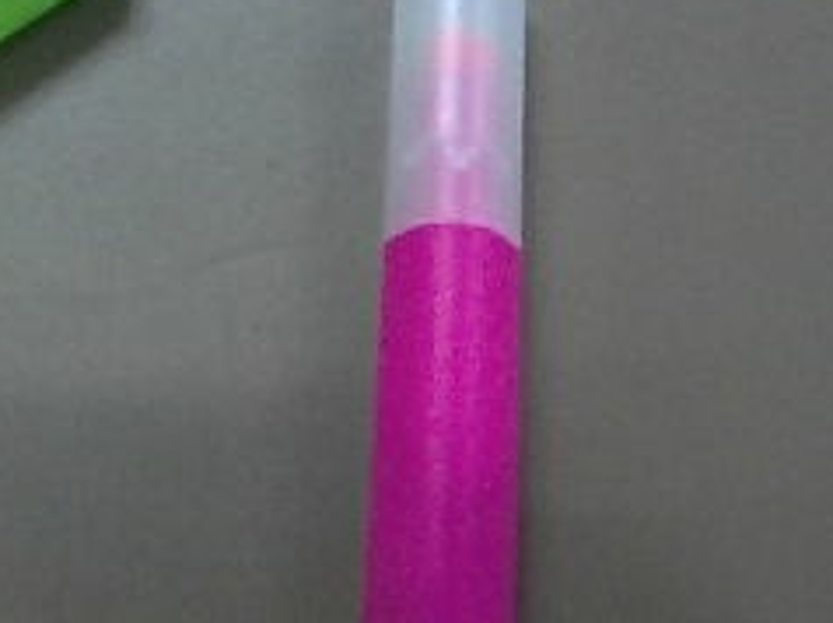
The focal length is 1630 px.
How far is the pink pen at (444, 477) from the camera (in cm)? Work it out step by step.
Actual size ≈ 1.5 cm
Edges: (373, 474), (516, 481)
Size in the image = √((516 - 373)² + (481 - 474)²) = 143 px
Distance = focal length · actual size / size in the image = 1630 · 1.5 / 143 = 17.1 cm
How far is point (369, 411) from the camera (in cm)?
18.1
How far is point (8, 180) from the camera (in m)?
0.191
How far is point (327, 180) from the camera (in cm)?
19.2
